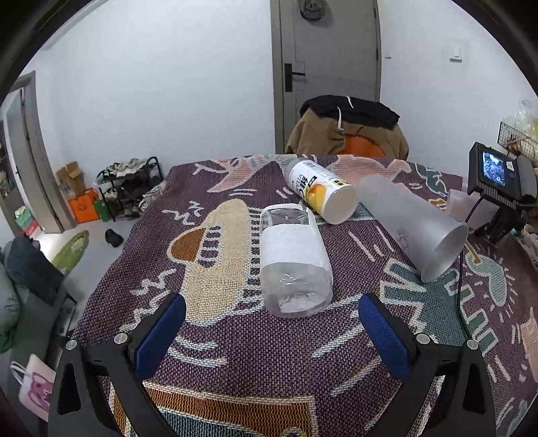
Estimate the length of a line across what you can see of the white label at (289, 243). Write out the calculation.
True size ≈ 5.7 cm
Endpoints: (260, 243), (323, 243)
Size in the image = 323 − 260 = 63 px
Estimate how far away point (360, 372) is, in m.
0.134
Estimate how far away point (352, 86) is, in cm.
124.3
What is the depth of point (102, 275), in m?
1.121
